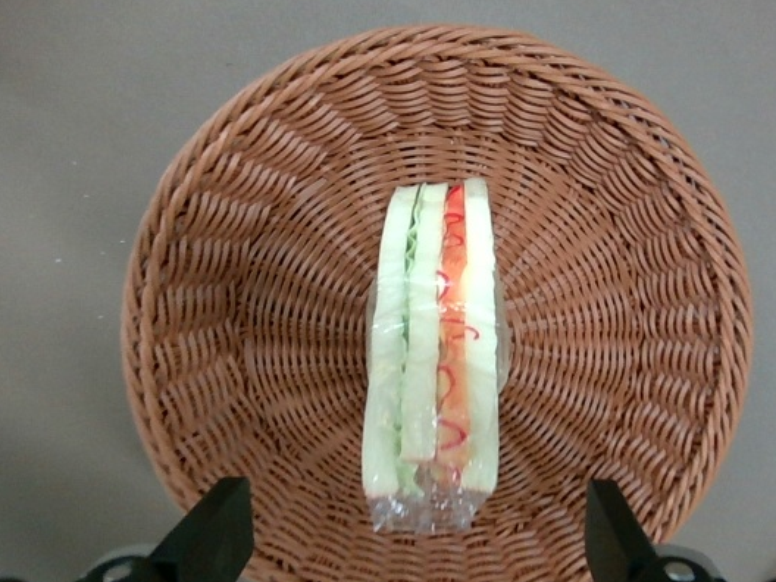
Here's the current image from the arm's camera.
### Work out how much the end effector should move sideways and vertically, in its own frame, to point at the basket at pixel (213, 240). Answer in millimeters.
Left 109 millimeters / up 65 millimeters

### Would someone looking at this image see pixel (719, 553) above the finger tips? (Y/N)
N

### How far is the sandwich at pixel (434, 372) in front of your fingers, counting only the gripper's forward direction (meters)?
0.049 meters

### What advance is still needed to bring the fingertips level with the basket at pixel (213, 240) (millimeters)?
125 millimeters

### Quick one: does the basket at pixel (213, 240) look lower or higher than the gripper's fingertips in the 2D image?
Higher

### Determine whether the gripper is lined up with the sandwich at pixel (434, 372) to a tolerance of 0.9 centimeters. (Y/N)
N

